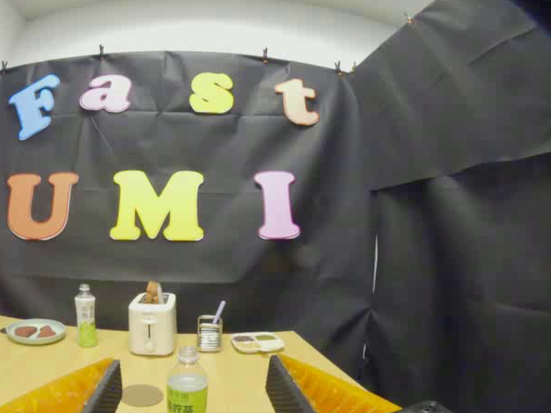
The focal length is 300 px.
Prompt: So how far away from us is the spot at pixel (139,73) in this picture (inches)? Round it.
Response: about 44 in

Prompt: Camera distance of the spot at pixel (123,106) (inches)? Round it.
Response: about 42 in

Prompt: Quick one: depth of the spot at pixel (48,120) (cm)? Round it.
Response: about 95 cm

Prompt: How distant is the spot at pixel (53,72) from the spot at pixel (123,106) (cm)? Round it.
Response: about 50 cm

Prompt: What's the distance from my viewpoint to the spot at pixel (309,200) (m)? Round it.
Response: about 1.18 m

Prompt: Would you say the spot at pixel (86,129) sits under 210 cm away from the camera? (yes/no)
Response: yes

